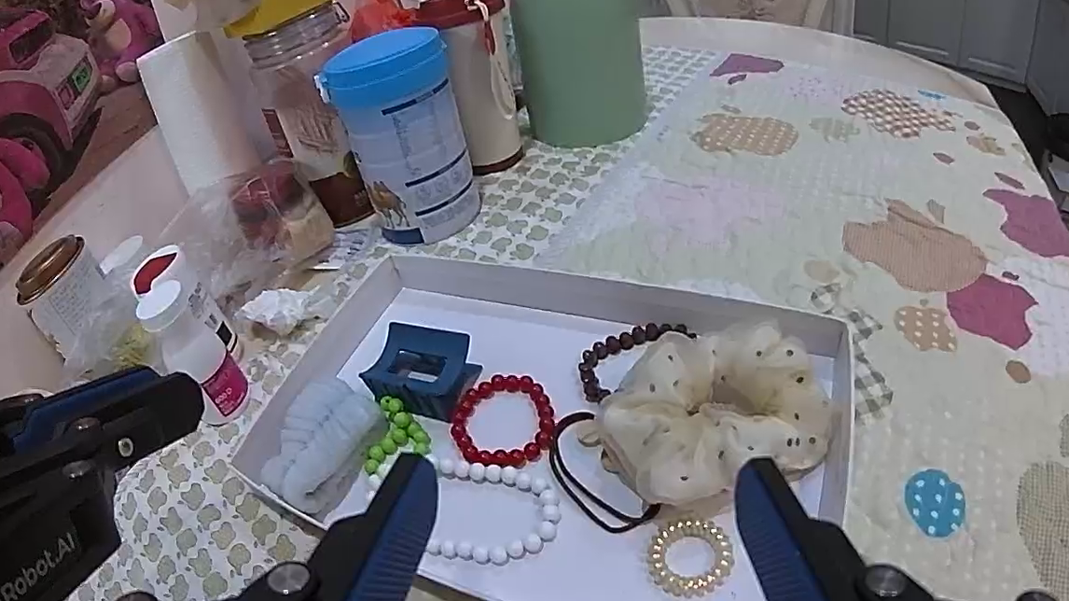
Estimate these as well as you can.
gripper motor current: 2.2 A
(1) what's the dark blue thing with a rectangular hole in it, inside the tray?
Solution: it's a hair claw clip.
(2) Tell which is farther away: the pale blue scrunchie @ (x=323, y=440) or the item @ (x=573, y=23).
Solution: The item @ (x=573, y=23)
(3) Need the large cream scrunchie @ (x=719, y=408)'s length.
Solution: Roughly 13.6 centimetres
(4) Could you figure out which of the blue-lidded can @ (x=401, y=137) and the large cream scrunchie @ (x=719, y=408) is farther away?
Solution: The blue-lidded can
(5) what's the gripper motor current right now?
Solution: 2.2 A
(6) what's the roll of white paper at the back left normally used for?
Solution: wiping up spills and messes
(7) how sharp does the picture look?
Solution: a bit soft and grainy
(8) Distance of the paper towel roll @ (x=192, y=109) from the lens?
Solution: Roughly 41.6 centimetres
